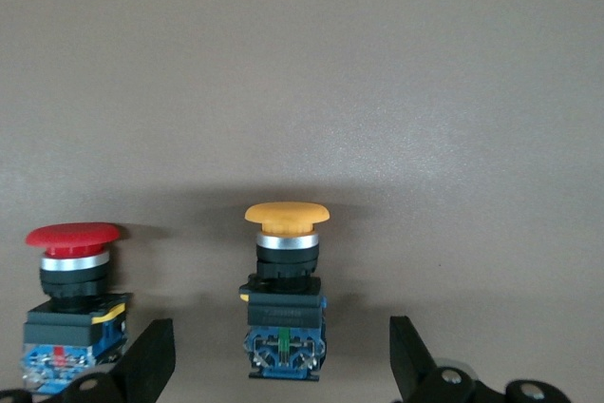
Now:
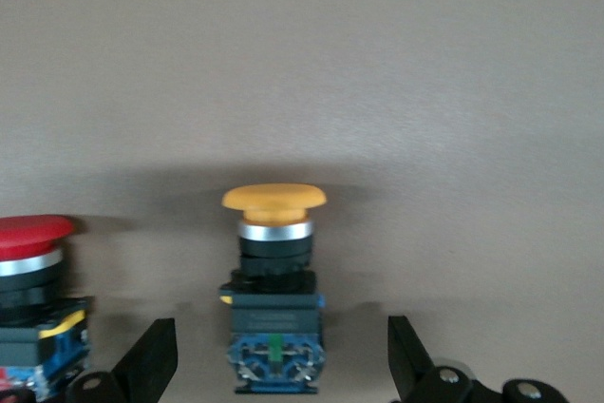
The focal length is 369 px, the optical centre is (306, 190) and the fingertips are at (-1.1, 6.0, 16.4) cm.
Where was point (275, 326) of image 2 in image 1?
[284, 321]
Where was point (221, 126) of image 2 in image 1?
[245, 153]
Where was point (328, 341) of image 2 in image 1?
[330, 335]
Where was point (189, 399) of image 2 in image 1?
[210, 382]
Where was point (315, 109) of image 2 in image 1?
[324, 140]
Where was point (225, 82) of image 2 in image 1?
[249, 115]
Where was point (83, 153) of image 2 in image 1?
[129, 172]
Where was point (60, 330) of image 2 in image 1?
[107, 318]
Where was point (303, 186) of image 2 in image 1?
[311, 205]
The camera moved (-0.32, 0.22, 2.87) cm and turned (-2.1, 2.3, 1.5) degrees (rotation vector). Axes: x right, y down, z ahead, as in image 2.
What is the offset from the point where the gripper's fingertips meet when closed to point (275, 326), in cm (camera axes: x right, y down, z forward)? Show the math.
Same point in image 1: (284, 321)
Lens distortion: small
Without the rotation = (284, 321) rotated by (2.1, -2.3, -1.5) degrees = (273, 307)
Parallax in y = 307 − 326 = -19 px
Pixels from centre = 307 − 190 = 117 px
Depth = (focal length × move down − pixels from centre × move ahead) / parallax = (369 × 0.22 − 117 × 2.87) / (-19) = (81.18 − 335.79) / (-19) = -254.61 / (-19) = 13.4 cm
Right of the camera = (x − centre x) × depth / focal length = (275 − 306) × 13.4 / 369 = -1.1 cm
Down from the camera = (y − centre y) × depth / focal length = (326 − 190) × 13.4 / 369 = 4.9 cm
From the fingertips = (right, down, depth) − fingertips = (-1.1, 4.9, 13.4) − (-1.1, 6.0, 16.4) = (0.0, -1.1, -3.0) cm
Between the fingers? maybe
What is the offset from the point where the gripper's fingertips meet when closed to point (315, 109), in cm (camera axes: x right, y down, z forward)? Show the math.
Same point in image 1: (324, 140)
Lens distortion: small
Without the rotation = (324, 140) rotated by (2.1, -2.3, -1.5) degrees = (308, 126)
Parallax in y = 126 − 109 = 17 px
Pixels from centre = 126 − 190 = -64 px
Depth = (focal length × move down − pixels from centre × move ahead) / parallax = (369 × 0.22 − (-64) × 2.87) / 17 = (81.18 − (-183.68)) / 17 = 264.86 / 17 = 15.6 cm
Right of the camera = (x − centre x) × depth / focal length = (315 − 306) × 15.6 / 369 = 0.4 cm
Down from the camera = (y − centre y) × depth / focal length = (109 − 190) × 15.6 / 369 = -3.4 cm
From the fingertips = (right, down, depth) − fingertips = (0.4, -3.4, 15.6) − (-1.1, 6.0, 16.4) = (1.5, -9.4, -0.8) cm
Between the fingers? no
